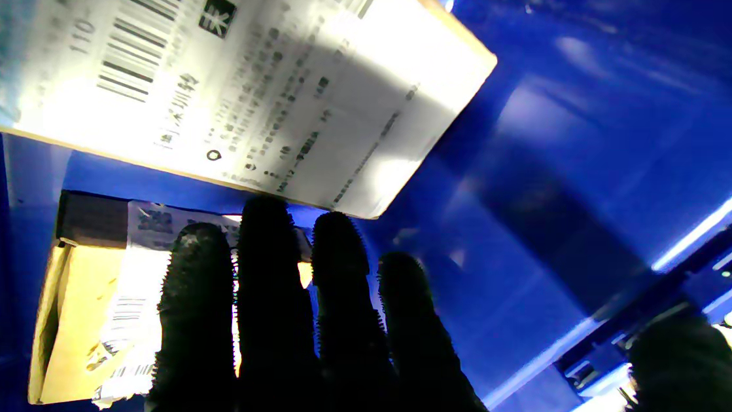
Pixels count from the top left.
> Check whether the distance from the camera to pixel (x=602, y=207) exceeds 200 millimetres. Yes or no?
No.
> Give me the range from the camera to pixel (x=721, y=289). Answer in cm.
10 centimetres.
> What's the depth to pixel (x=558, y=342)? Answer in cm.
13 centimetres.
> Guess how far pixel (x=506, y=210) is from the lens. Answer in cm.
15 centimetres.
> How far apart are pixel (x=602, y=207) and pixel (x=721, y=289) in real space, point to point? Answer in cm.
4 centimetres.
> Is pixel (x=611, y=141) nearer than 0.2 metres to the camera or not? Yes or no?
Yes.
